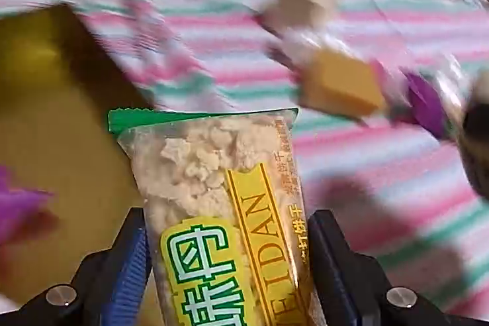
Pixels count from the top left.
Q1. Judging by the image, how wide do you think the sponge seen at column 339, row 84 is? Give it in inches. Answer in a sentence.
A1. From the image, the width of the sponge seen at column 339, row 84 is estimated at 3.1 in.

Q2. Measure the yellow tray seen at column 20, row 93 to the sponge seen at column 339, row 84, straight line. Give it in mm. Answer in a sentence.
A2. The estimated distance from the sponge seen at column 339, row 84 to the yellow tray seen at column 20, row 93 is 271 mm.

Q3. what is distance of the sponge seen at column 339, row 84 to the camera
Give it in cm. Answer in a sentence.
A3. Relative to the camera, the sponge seen at column 339, row 84 sits at a depth of 34.6 cm.

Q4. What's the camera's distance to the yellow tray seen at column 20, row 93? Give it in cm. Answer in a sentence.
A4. The yellow tray seen at column 20, row 93 has a depth from the camera of 30.3 cm.

